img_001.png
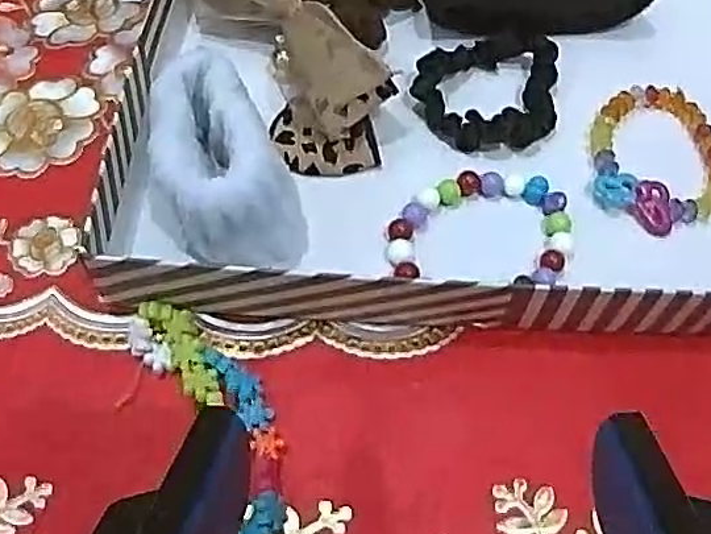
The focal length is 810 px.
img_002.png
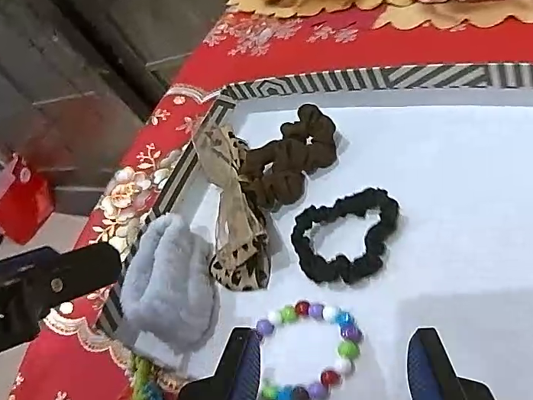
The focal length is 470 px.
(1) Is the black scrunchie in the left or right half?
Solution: right
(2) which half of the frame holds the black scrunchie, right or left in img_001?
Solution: right
